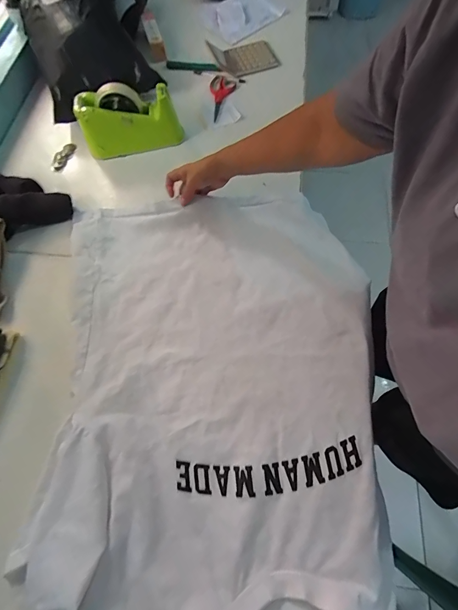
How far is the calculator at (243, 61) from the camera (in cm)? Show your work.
Edge pixels: (205, 41), (280, 65)
Physical size: about 19.2 cm
Size in the image = sqrt((280 - 205)^2 + (65 - 41)^2) = 79 px
Focal length: about 320 px
Distance from the camera = focal length * physical size / size in the image = 320 * 19.2 / 79 = 77.8 cm
